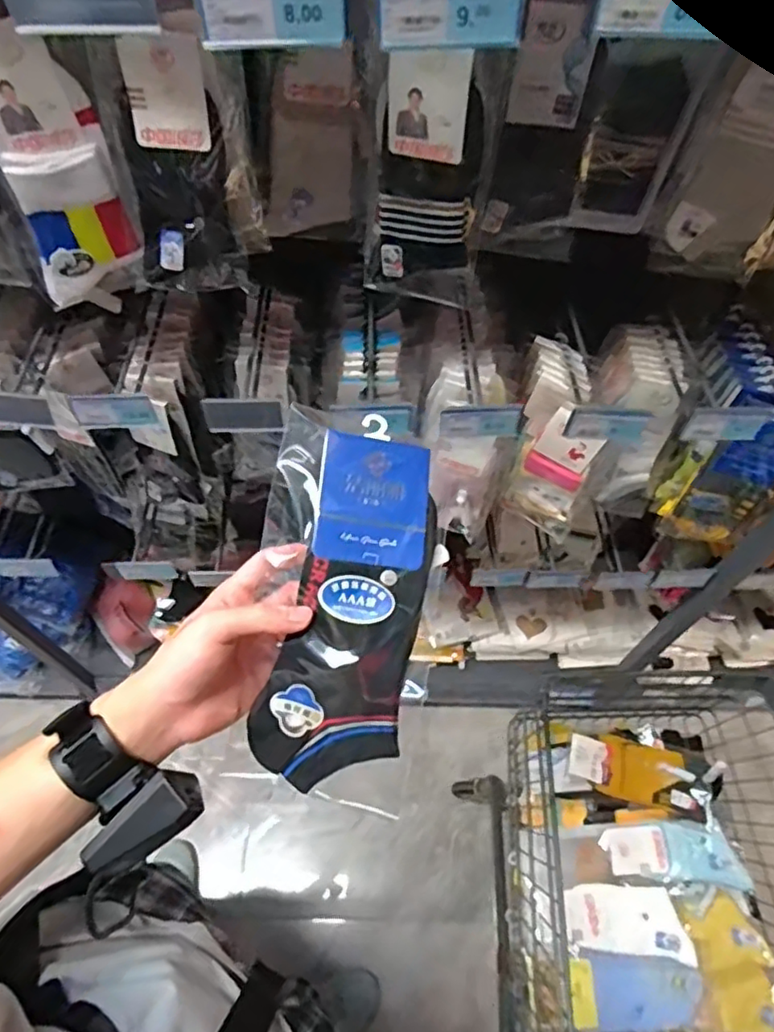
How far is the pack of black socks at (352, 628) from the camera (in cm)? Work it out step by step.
Edge pixels: (370, 420), (311, 789)
Real size ~ 25.1 cm
Size in the image = sqrt((370 - 311)**2 + (789 - 420)**2) = 374 px
Focal length ~ 620 px
Distance = focal length * real size / size in the image = 620 * 25.1 / 374 = 41.6 cm
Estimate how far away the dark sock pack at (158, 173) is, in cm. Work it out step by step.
Edge pixels: (195, 34), (195, 289)
Real size ~ 22.2 cm
Size in the image = 289 - 34 = 255 px
Distance = focal length * real size / size in the image = 620 * 22.2 / 255 = 54.0 cm
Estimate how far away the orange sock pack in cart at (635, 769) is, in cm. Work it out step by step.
Edge pixels: (570, 747), (686, 780)
Real size ~ 18.7 cm
Size in the image = sqrt((686 - 570)**2 + (780 - 747)**2) = 121 px
Distance = focal length * real size / size in the image = 620 * 18.7 / 121 = 95.8 cm
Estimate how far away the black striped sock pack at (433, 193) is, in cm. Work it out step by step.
Edge pixels: (479, 52), (448, 305)
Real size ~ 22.8 cm
Size in the image = sqrt((479 - 448)**2 + (305 - 52)**2) = 255 px
Distance = focal length * real size / size in the image = 620 * 22.8 / 255 = 55.4 cm
